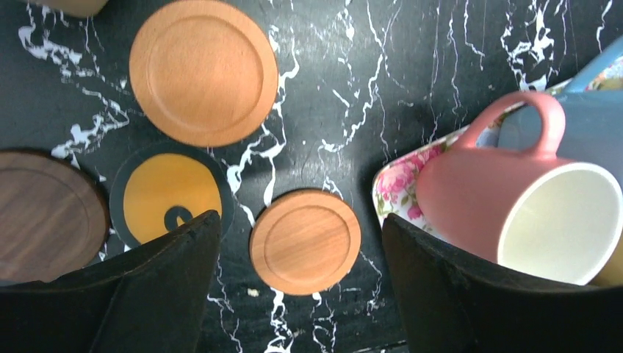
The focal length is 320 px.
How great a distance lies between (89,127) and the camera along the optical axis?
198 millimetres

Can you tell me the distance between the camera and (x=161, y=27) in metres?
0.18

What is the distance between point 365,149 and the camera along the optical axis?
0.808 feet

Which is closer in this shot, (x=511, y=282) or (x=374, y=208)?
(x=511, y=282)

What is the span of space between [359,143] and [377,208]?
0.170ft

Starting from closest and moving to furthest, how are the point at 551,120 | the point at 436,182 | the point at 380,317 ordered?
the point at 551,120
the point at 436,182
the point at 380,317

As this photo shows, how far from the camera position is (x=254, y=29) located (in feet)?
0.65

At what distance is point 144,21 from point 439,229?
9.22 inches

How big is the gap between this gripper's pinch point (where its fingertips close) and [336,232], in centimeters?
11.2

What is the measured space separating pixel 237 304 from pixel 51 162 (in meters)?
0.17

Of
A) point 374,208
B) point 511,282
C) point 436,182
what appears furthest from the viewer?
point 374,208

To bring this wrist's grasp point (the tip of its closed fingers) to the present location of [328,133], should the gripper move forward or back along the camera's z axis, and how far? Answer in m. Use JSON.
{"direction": "forward", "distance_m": 0.086}

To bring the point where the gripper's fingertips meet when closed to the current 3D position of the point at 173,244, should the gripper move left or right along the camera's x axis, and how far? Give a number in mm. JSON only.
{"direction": "left", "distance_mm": 39}

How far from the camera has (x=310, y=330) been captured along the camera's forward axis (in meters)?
0.28

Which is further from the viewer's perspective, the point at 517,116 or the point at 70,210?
the point at 517,116

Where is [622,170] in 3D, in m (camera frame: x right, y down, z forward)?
(0.174, -0.005, 0.172)

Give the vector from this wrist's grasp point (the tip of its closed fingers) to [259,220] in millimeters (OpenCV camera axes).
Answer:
(-32, 13, 89)

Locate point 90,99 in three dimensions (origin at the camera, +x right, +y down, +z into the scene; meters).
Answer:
(-0.132, -0.049, 0.194)

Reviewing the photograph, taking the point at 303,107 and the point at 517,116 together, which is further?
the point at 517,116

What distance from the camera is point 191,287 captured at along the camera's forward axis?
0.11 metres

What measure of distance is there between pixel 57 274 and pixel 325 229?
190 millimetres

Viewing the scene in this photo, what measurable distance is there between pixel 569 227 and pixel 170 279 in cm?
22.0

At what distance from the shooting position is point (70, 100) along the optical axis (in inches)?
7.52

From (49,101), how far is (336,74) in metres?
0.18

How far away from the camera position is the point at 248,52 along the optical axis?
202mm

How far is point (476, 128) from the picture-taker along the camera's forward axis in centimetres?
22.1

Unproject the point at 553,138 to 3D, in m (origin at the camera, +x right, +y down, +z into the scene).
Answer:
(0.132, -0.022, 0.167)
